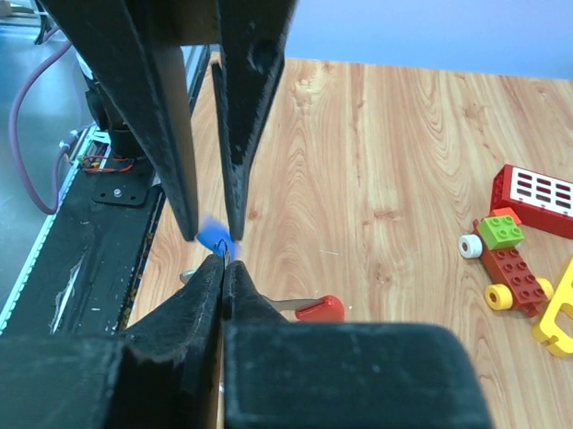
Tell me the width of the green block at [498, 229] in the real world. (in cm) A rough figure will do.
4 cm
